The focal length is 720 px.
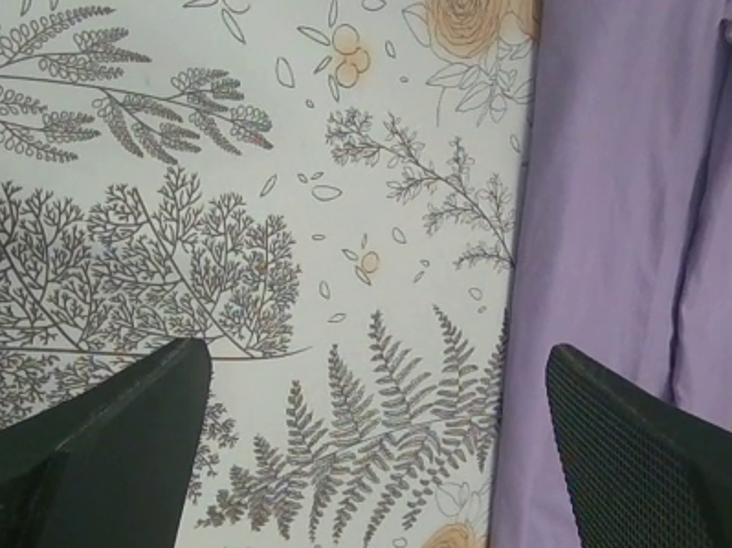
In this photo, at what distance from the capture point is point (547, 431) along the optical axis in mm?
333

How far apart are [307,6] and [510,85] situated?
0.303 ft

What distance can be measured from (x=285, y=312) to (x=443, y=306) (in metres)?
0.071

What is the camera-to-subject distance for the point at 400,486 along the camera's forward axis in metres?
0.287

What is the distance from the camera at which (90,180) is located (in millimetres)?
174

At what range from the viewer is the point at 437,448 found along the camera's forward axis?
294 mm

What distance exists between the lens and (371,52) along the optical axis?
21.5cm

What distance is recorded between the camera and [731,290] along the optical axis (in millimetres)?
428

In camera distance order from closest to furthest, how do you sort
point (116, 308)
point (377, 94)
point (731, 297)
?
point (116, 308) → point (377, 94) → point (731, 297)

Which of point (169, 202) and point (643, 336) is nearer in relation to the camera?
point (169, 202)

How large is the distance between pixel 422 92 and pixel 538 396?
14.9cm

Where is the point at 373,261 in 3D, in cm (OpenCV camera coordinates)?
(0.3, -0.4, 24.1)

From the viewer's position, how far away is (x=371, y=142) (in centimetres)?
22.5

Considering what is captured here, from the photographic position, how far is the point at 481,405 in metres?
0.305

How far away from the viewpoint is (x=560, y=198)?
27.8 cm

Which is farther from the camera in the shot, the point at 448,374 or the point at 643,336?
the point at 643,336

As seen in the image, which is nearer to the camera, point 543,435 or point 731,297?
point 543,435

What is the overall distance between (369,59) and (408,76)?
0.65 inches

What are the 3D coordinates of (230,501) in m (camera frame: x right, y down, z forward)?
(-0.044, 0.073, 0.232)

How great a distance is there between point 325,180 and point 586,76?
0.111 m

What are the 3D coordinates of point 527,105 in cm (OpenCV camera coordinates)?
(6.0, -6.3, 26.7)

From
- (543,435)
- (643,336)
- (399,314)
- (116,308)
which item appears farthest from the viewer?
(643,336)

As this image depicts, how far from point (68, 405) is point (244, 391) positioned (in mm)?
120
